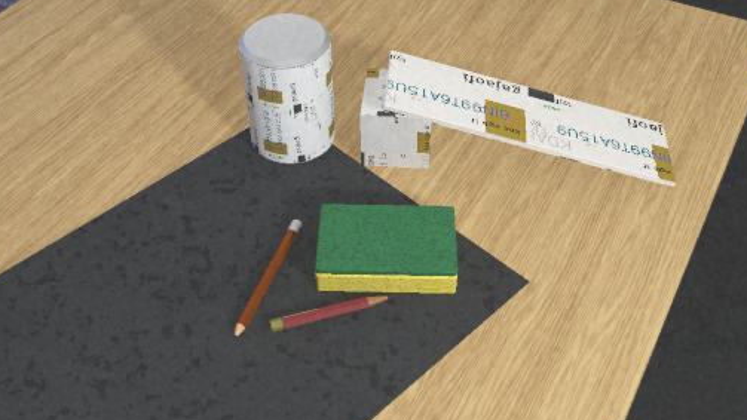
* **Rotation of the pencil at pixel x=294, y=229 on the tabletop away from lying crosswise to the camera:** 71°
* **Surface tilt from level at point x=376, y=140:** 90°
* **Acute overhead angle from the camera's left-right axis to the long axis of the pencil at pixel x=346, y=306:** 17°
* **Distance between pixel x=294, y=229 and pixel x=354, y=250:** 6.4 cm
